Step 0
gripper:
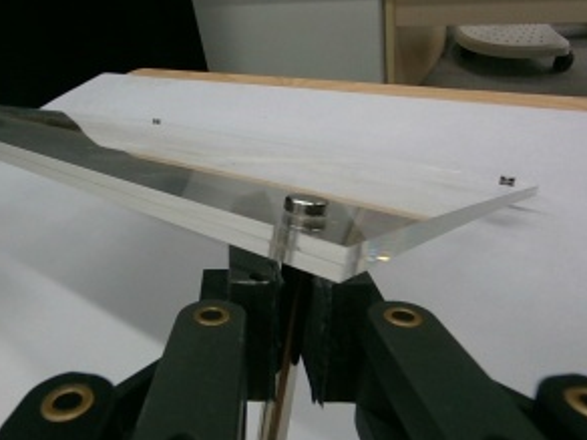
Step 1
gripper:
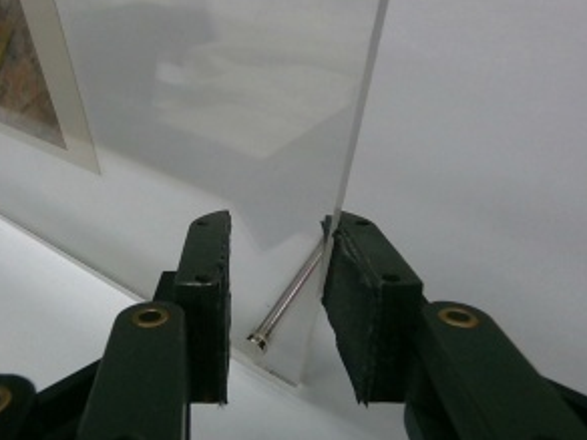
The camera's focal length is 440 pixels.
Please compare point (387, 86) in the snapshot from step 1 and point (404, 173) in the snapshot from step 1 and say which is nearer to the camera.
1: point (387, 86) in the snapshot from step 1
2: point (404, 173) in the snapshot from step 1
2
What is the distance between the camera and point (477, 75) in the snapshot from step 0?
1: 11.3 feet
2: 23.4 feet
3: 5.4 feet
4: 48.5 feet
3
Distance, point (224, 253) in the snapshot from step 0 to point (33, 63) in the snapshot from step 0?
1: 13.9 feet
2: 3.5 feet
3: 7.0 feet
2
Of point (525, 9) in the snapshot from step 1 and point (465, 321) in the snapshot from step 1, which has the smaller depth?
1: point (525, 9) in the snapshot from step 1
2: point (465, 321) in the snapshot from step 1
2
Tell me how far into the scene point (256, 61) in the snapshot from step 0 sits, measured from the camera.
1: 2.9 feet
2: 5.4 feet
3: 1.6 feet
2
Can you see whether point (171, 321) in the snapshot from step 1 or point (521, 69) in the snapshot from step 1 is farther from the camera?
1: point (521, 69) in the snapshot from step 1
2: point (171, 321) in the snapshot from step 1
1
